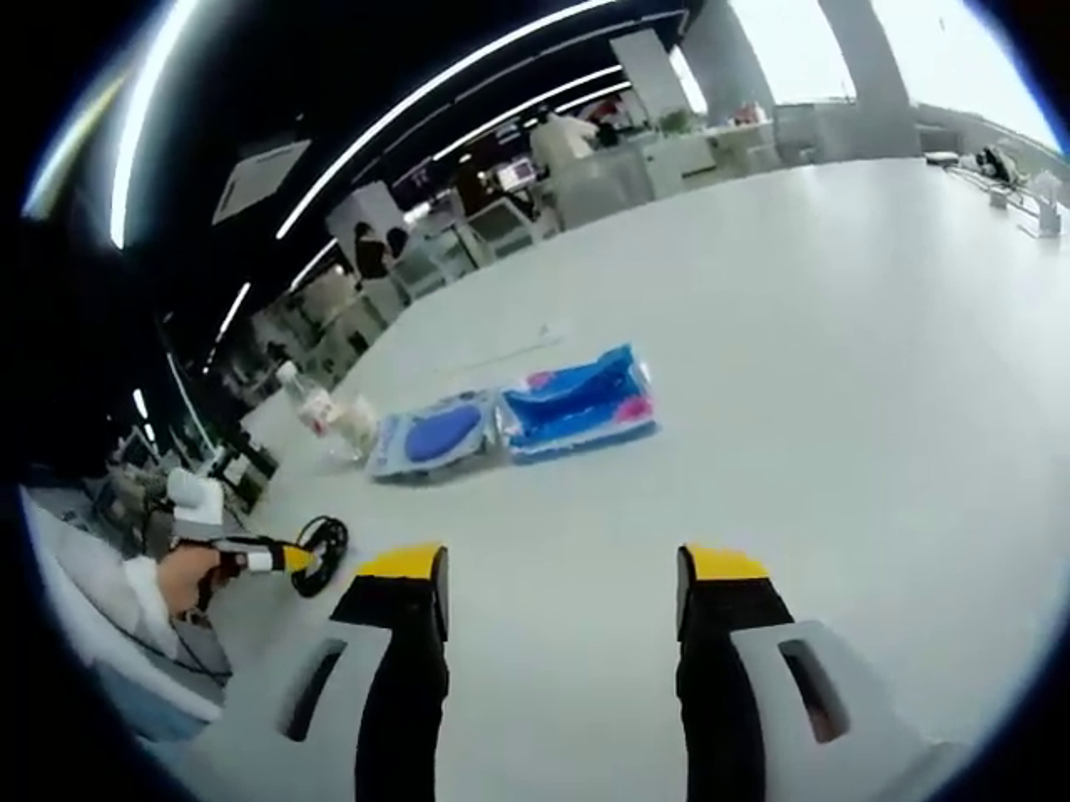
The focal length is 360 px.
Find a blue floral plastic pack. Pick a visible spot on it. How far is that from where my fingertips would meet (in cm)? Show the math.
Where the fingertips would meet: pixel (583, 535), depth ~ 12.8 cm
Blue floral plastic pack: pixel (592, 405), depth ~ 31.0 cm
Ahead = object depth - fingertip depth = 31.0 - 12.8 = 18.2 cm
Right of the fingertips ~ 2.3 cm
Down from the fingertips ~ -4.3 cm
Distance = sqrt(ahead**2 + right**2 + down**2) = sqrt(18.2**2 + 2.3**2 + (-4.3)**2) = 18.8 cm
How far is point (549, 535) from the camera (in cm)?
23.6
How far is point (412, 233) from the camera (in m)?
2.78
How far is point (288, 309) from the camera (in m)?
4.17
